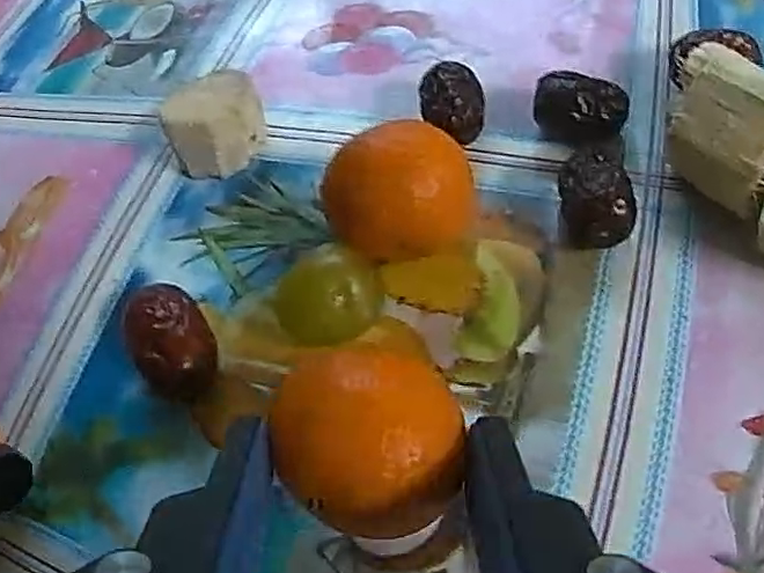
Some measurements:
From what you can see, is the orange at (401, 184) narrow enough to fit between fingers opened to 1 centimetre? Answer: no
In camera terms, the target is the green grape at (329, 294): what left/right, up/down and forward/back move should the orange at (401, 184) make to get there? [cm] Use signs: + is right and up and forward. Answer: (-1.5, -2.3, 0.0)
